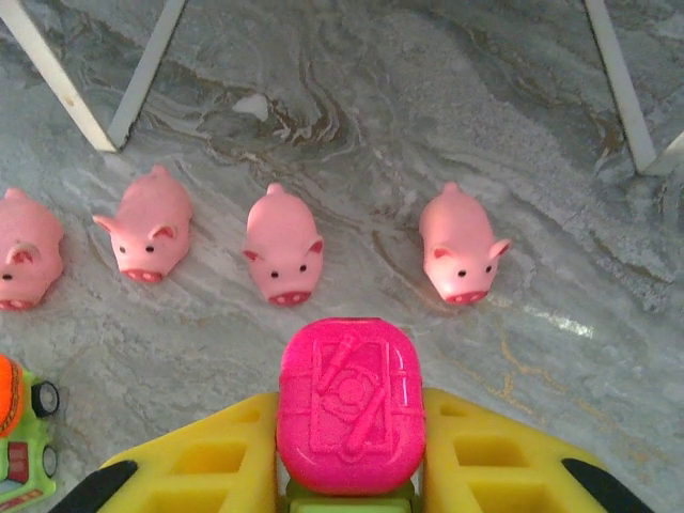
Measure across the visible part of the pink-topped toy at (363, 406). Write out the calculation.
Actual size ≈ 2.4 cm
Opposite edges: (278, 406), (423, 406)
Apparent size = 423 - 278 = 145 px
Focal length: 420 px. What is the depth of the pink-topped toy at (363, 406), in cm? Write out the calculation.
Distance from the camera = focal length * actual size / apparent size = 420 * 2.4 / 145 = 7.0 cm
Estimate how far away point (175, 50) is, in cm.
25.8
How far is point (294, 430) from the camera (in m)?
0.07
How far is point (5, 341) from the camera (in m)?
0.17
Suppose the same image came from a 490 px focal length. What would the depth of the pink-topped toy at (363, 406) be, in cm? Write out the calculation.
Distance from the camera = focal length * actual size / apparent size = 490 * 2.4 / 145 = 8.1 cm
